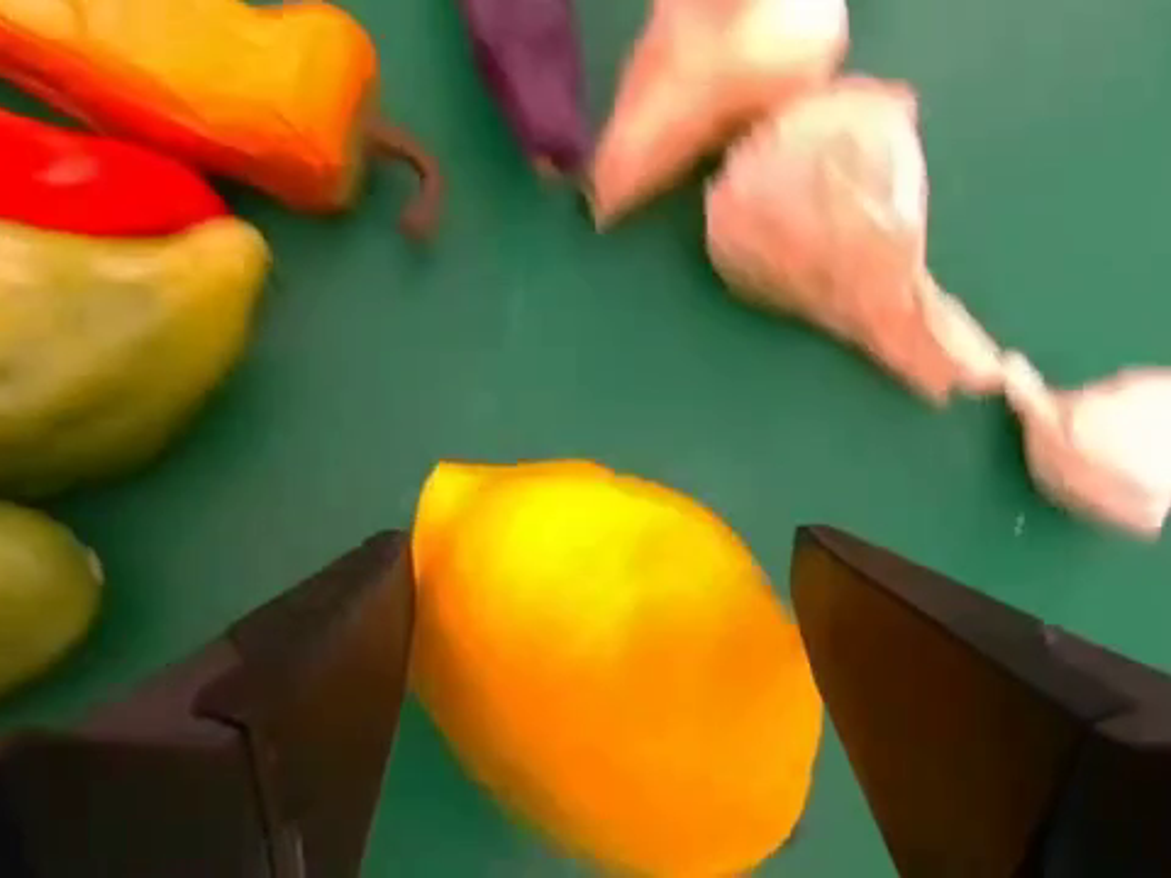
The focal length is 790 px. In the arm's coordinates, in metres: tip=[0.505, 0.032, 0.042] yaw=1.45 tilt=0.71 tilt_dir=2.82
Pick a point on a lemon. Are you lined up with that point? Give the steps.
Lemon: at (618, 659)
Spot straight below the gripper: (589, 574)
Error right in the picture ≈ 0.003 m
Error up in the picture ≈ -0.012 m
Picture right, in the arm's axes = (cos(yaw), sin(yaw)) = (cos(1.45), sin(1.45)) = (0.121, 0.993)
Picture up, in the arm's axes = (-sin(yaw), cos(yaw)) = (-0.993, 0.121)
Move = error right × picture right + error up × picture up = 0.003 × (0.121, 0.993) + (-0.012) × (-0.993, 0.121) = (0.012, 0.002) m
Target = tip + move = (0.505, 0.032) + (0.012, 0.002) = (0.517, 0.034) m
Length of the move = √(0.012² + 0.002²) = 0.012 m
Lined up (within 0.02 m)? 0.012 < 0.02, so yes
